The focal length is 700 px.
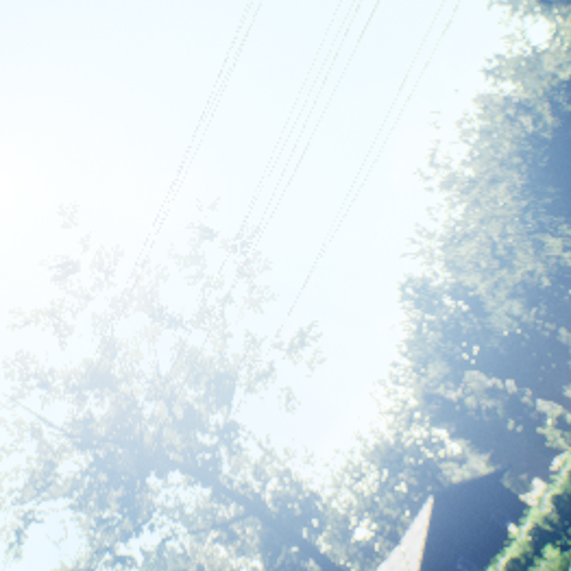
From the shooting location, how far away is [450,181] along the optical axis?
7148 centimetres

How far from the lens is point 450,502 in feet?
156

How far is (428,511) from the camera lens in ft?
150

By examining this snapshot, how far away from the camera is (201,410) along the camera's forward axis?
29318 mm
